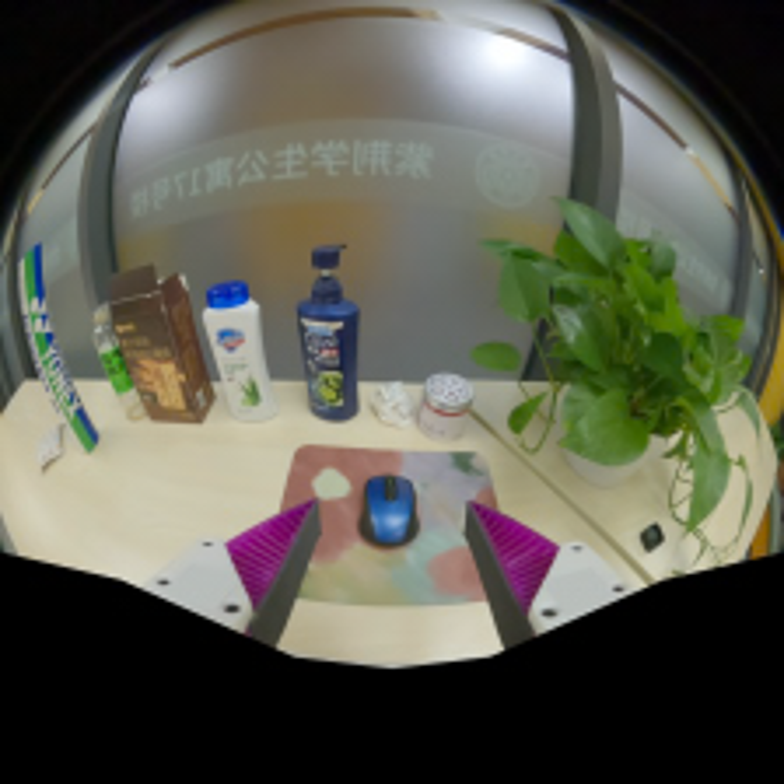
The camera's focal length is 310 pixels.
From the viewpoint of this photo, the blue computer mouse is 0.298 m away.
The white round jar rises 0.072 m from the tabletop.
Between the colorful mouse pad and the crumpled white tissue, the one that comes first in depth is the colorful mouse pad.
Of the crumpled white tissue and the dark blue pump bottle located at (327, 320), the dark blue pump bottle is taller.
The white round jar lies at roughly 0.396 m from the camera.
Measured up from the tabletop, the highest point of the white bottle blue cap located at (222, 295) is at 0.205 m.
